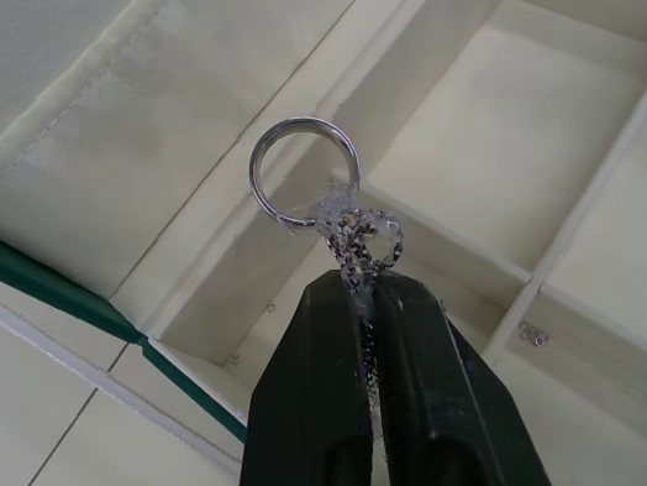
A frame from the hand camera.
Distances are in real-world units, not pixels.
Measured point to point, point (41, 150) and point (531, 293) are 6 inches apart.
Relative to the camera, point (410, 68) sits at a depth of 7 inches.
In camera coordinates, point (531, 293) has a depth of 6 inches.
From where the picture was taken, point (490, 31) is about 9 inches away.
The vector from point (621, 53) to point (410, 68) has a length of 4 inches.
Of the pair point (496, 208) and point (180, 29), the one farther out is point (496, 208).
